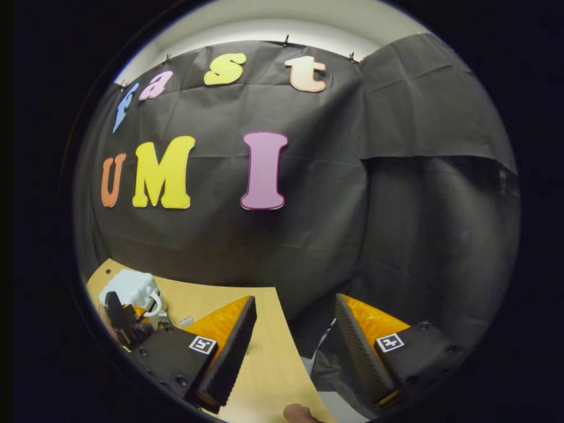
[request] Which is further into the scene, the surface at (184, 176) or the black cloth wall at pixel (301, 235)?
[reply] the black cloth wall at pixel (301, 235)
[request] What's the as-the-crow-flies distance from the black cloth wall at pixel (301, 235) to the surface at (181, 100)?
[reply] 93.7 cm
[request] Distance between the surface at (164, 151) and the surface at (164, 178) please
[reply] 13.7 cm
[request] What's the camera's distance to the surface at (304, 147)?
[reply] 79.6 cm
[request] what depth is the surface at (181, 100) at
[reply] 67.0 cm
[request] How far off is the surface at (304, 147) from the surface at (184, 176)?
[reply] 52.5 cm
